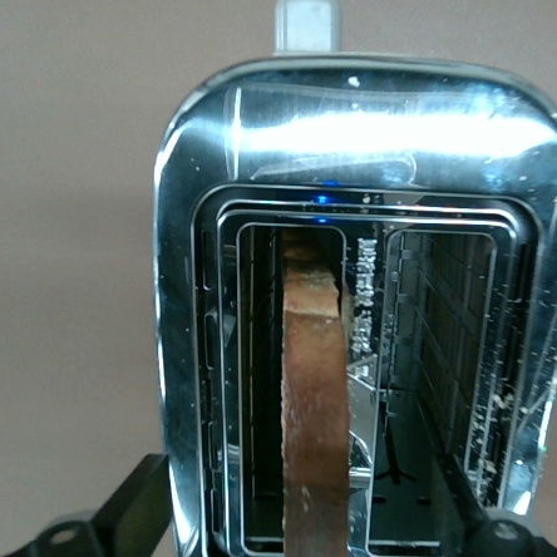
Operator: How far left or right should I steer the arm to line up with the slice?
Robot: For the slice: 0.2 inches right.
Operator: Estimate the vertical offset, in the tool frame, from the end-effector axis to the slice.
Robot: Looks like 1.4 inches up.
